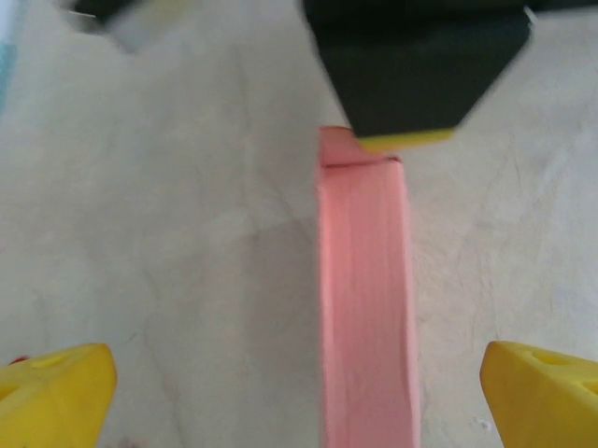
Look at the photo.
Question: The surface at (x=484, y=213) — depth? No need to be exact. Say it as you would aloud.
Answer: twenty-five centimetres

Question: distance the surface at (x=124, y=242) and the surface at (x=243, y=310)
No need to be exact. Say it as you would aloud.
Answer: fourteen centimetres

Question: Need to know how much deeper the surface at (x=124, y=242) is than the surface at (x=243, y=310). No need to be exact. Say it as you would aloud.
Answer: five centimetres

Question: Along the viewing direction, how far away is the surface at (x=116, y=50)? No need to be exact. Say it as you would aloud.
Answer: thirty-nine centimetres

Question: What's the camera depth reading for the surface at (x=200, y=214)? No need to be exact. Say it as you would aloud.
Answer: thirty-two centimetres

Question: depth from camera for the surface at (x=274, y=161)
No need to be exact. Say it as you would aloud.
Answer: thirty-one centimetres

Question: Quick check: how far is the surface at (x=217, y=43) from the surface at (x=484, y=213)? No need to be exact. Say it as you would aloud.
Answer: twenty-eight centimetres

